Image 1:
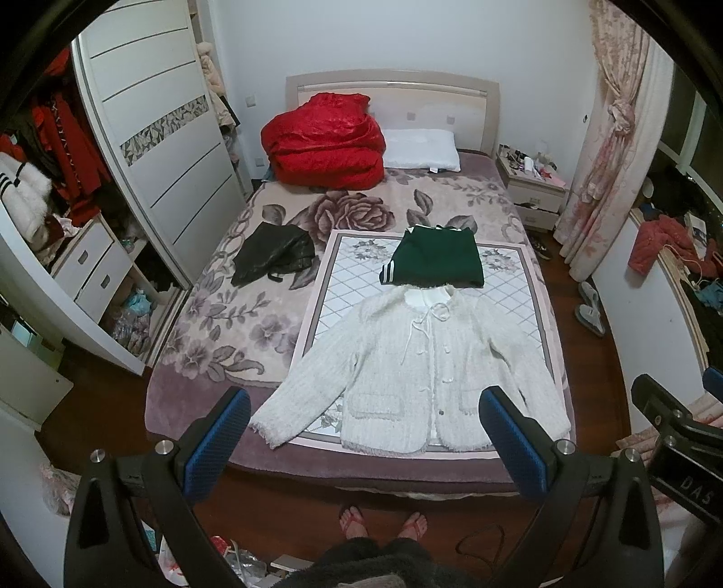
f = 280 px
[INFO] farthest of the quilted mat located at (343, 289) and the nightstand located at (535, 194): The nightstand
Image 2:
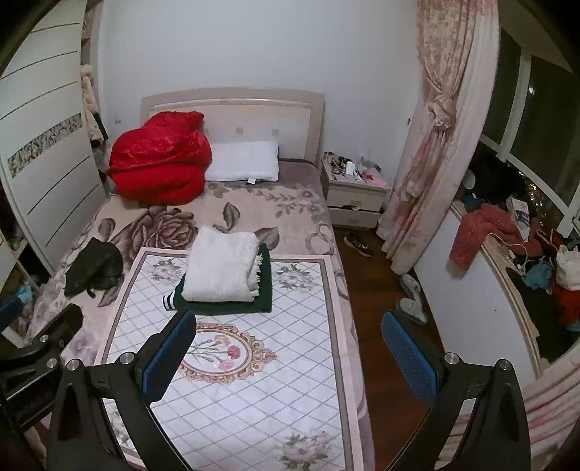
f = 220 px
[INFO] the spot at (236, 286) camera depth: 759 mm
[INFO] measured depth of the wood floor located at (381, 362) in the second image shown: 1062 mm
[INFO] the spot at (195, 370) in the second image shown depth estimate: 616 mm
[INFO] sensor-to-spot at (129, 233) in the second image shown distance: 1010 mm
